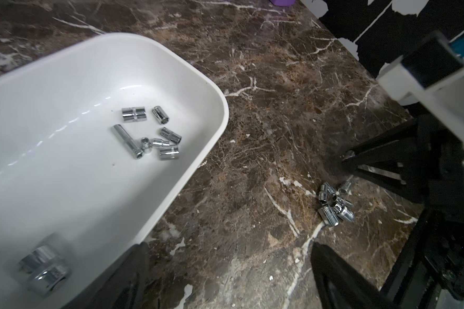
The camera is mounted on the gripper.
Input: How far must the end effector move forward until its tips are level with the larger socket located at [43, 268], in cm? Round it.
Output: Approx. 2 cm.
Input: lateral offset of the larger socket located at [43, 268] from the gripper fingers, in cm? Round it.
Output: 14 cm left.
